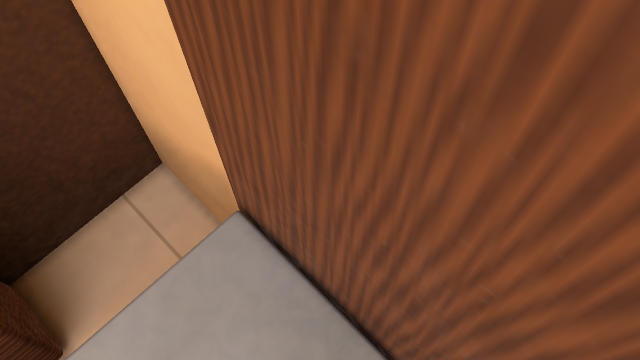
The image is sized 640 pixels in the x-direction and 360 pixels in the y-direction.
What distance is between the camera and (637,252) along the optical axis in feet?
1.131

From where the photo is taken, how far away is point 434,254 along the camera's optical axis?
59.1cm

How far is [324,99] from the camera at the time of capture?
53.7 centimetres

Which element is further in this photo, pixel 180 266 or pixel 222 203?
pixel 222 203

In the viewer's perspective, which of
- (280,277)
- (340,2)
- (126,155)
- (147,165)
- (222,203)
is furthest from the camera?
(147,165)

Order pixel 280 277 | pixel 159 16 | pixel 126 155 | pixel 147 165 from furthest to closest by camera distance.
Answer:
pixel 147 165, pixel 126 155, pixel 280 277, pixel 159 16

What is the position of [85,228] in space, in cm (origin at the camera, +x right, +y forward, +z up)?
(-80.5, 206.8, -16.7)

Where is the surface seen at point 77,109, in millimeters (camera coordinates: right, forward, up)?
(-668, 1659, 194)

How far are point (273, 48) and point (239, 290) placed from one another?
26.98 inches

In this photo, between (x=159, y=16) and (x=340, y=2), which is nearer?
(x=340, y=2)

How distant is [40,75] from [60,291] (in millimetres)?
813

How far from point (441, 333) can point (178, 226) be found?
145.6 cm

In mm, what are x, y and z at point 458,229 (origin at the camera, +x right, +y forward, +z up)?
(117, 508, -42)

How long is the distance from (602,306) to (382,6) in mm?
253

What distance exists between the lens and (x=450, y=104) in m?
0.388

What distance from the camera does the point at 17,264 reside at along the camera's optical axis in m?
1.941

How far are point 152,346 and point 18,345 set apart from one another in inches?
29.60

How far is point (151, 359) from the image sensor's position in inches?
42.79

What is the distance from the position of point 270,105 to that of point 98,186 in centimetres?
148.2

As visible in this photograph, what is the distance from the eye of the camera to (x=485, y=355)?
26.95 inches

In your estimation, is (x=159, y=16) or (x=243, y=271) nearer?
(x=159, y=16)

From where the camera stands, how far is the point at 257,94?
2.195ft

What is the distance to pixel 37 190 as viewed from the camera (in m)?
1.766
